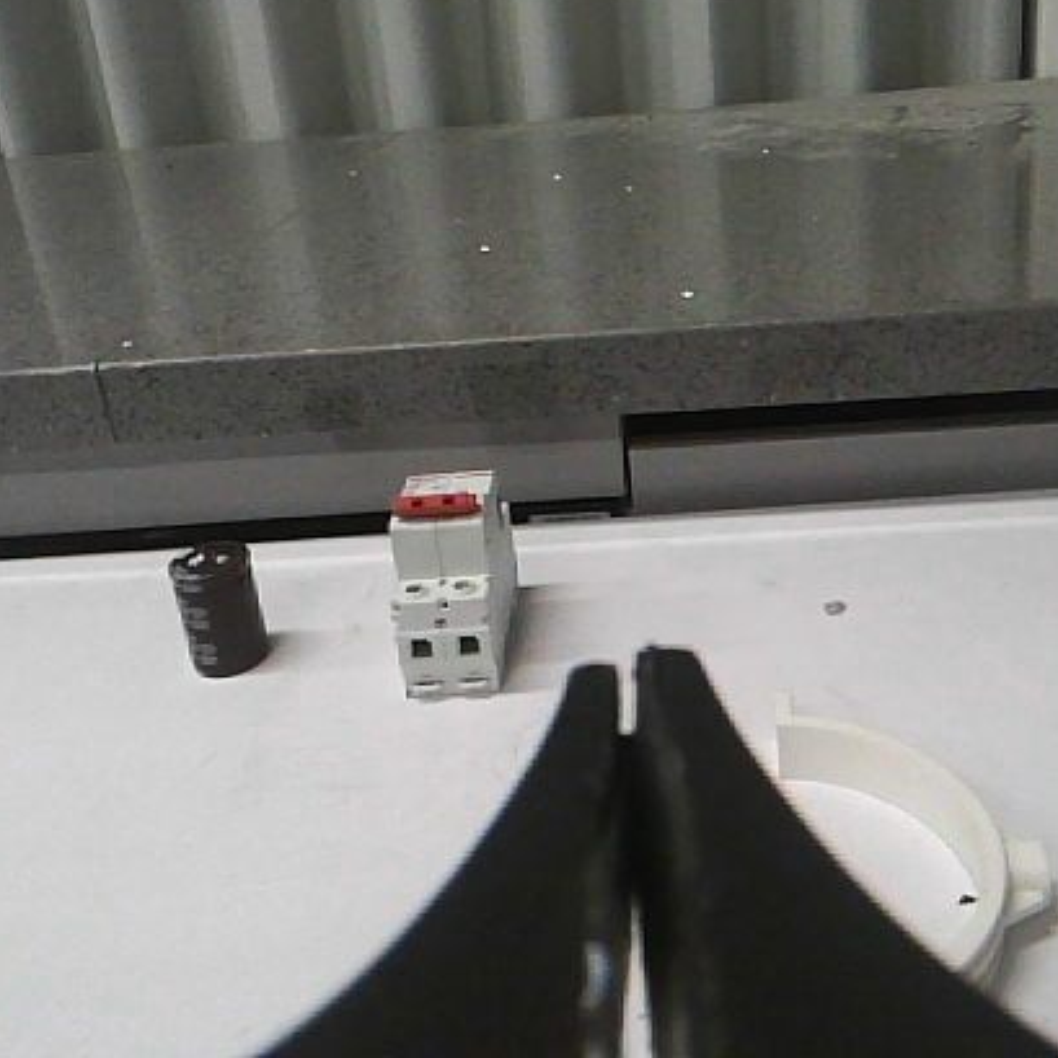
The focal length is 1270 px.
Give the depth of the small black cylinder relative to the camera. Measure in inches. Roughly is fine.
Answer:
19 in
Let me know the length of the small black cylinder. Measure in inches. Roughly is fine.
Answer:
2 in
